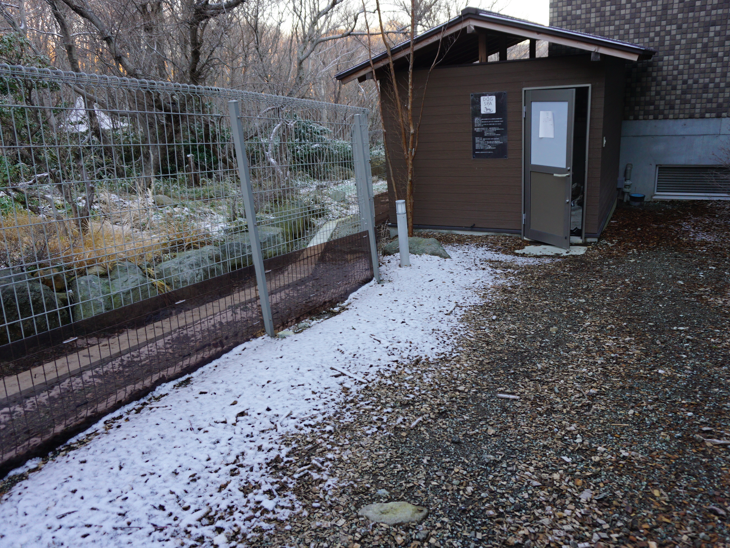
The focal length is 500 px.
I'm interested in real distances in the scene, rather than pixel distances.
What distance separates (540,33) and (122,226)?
565 centimetres

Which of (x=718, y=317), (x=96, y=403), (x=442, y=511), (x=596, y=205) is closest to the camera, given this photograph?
(x=442, y=511)

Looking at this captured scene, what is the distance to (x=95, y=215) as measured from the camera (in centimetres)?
300

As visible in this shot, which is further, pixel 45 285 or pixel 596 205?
pixel 596 205

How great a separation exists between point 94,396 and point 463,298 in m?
3.42

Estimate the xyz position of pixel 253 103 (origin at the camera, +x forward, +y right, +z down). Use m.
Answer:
(3.92, -0.87, -1.34)

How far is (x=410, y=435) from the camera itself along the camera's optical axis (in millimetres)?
2823

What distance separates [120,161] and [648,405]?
3.54m

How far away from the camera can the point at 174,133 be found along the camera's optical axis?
3.28 meters

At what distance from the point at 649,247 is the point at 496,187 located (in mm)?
2267

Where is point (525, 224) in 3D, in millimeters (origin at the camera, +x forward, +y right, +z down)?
(7320, 2394, -742)

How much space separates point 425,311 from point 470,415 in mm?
1755

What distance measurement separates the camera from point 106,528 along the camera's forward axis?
6.95 feet

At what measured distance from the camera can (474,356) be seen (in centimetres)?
383

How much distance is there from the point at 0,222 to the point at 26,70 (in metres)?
0.75

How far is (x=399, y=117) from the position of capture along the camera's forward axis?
7.17m

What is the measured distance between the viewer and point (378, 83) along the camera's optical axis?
772 cm

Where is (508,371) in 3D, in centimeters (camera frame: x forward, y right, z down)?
(357, 104, 70)

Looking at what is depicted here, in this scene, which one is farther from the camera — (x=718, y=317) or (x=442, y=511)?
(x=718, y=317)

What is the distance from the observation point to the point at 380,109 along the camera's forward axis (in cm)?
782

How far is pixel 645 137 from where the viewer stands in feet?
30.6

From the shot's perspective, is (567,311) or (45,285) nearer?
(45,285)

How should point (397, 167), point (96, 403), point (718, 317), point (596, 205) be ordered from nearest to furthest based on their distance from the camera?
1. point (96, 403)
2. point (718, 317)
3. point (596, 205)
4. point (397, 167)
